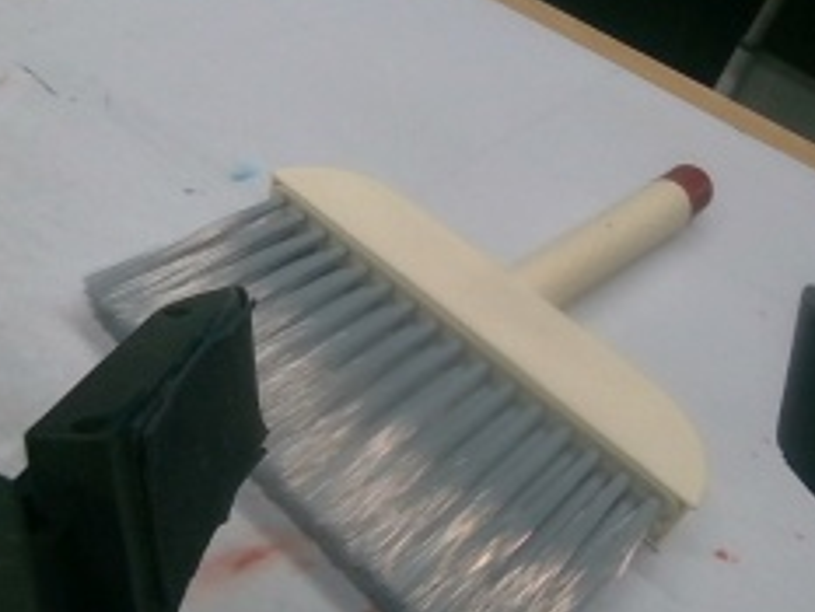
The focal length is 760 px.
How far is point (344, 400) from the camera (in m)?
0.200
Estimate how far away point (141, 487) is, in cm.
6.8
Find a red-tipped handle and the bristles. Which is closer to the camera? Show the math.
Red-tipped handle: pixel (631, 222), depth ≈ 28.9 cm
Bristles: pixel (449, 463), depth ≈ 19.2 cm
Compare the depths: 19.2 < 28.9
Answer: bristles
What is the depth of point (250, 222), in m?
0.233
